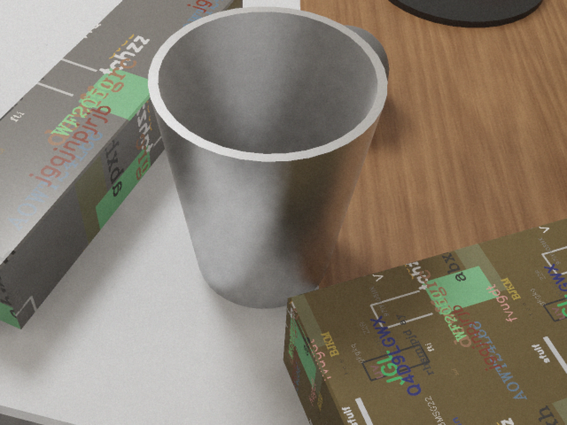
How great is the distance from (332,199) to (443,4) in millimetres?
213

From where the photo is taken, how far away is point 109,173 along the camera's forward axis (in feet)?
1.009

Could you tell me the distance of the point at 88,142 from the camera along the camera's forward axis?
299mm

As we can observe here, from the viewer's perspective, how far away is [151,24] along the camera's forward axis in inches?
13.70

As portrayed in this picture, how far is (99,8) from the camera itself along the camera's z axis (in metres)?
0.415

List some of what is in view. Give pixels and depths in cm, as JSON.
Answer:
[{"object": "cup", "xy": [266, 108], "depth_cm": 29.3}]

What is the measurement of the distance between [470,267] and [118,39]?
180 millimetres

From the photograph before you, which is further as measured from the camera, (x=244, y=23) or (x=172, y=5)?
(x=172, y=5)

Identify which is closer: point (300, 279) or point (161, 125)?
point (161, 125)

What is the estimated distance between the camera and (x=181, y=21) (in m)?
0.350

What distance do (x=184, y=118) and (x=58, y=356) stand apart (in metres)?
0.095

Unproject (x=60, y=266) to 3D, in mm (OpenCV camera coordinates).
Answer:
(-83, 20, 297)

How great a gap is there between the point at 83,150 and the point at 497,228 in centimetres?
16.7

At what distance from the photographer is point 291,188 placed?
23.3 centimetres

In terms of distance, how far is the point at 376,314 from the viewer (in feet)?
0.813

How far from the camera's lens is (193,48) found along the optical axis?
0.263 meters

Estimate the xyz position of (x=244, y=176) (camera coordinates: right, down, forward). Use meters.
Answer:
(-0.011, -0.010, 0.228)

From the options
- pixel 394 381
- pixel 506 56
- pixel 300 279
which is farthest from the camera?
pixel 506 56
